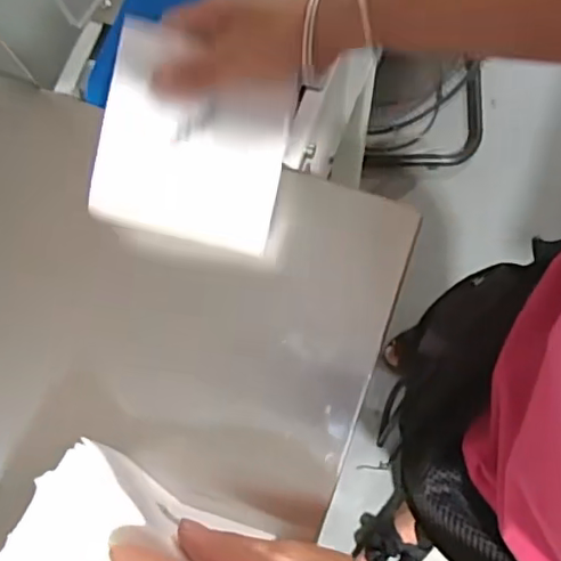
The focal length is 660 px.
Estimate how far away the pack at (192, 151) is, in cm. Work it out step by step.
Opposite edges: (160, 24), (117, 224)
Physical size ≈ 13.5 cm
Size in pixels = √((160 − 117)² + (224 − 24)²) = 205 px
Depth = focal length × physical size / size in pixels = 660 × 13.5 / 205 = 43.5 cm
